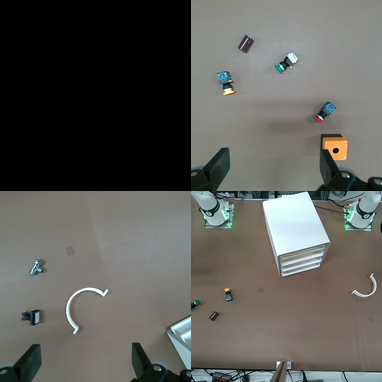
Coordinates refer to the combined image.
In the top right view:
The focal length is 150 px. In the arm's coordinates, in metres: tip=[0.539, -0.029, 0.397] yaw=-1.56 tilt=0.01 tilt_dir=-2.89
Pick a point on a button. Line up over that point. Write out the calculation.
Button: pixel (225, 82)
Going straight down, the gripper lands at: (282, 99)
Gap right in the image ≈ -0.190 m
Gap up in the image ≈ 0.065 m
Image right, in the arm's axes = (cos(yaw), sin(yaw)) = (cos(-1.56), sin(-1.56)) = (0.011, -1.000)
Image up, in the arm's axes = (-sin(yaw), cos(yaw)) = (1.000, 0.011)
Move = gap right · image right + gap up · image up = -0.190 · (0.011, -1.000) + 0.065 · (1.000, 0.011) = (0.063, 0.191) m
New position = tip + move = (0.539, -0.029) + (0.063, 0.191) = (0.602, 0.162) m
Length of the move = √(0.063² + 0.191²) = 0.201 m
Lined up before the move (within 0.02 m)? 0.201 ≥ 0.02, so no
